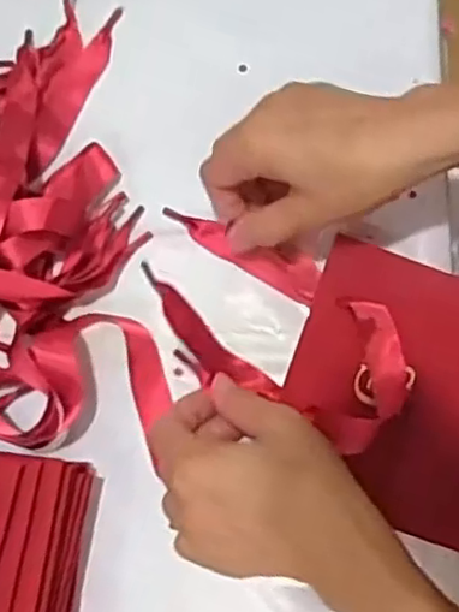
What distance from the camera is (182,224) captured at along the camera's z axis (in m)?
0.469

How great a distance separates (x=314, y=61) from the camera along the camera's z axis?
480mm

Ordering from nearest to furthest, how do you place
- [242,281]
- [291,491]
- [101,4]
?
[291,491] → [242,281] → [101,4]

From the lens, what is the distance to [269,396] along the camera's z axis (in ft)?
1.413

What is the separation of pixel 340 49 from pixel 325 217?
0.145 m

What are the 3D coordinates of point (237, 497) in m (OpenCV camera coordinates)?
(0.004, 0.087, 0.368)

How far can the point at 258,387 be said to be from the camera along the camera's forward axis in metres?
0.440

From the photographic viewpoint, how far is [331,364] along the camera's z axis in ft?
1.417

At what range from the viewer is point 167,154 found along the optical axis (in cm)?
47.8

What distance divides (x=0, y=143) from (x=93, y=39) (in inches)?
3.91

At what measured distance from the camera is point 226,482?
1.216ft

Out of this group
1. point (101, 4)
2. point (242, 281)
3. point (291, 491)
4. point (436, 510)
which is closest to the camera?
point (291, 491)

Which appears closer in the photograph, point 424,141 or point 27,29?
point 424,141

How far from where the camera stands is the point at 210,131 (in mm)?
476

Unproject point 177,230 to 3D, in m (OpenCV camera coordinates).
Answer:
(-0.030, -0.045, 0.468)

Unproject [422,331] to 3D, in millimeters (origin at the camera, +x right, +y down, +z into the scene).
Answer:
(107, 14, 430)

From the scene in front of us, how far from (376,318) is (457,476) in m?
0.095

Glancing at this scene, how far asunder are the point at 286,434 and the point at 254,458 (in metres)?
0.019

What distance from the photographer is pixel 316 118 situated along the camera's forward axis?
37.4 cm

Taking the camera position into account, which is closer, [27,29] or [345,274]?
[345,274]

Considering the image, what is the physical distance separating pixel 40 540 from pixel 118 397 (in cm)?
8.4

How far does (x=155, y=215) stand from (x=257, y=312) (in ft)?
0.279

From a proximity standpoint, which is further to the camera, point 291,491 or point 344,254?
point 344,254
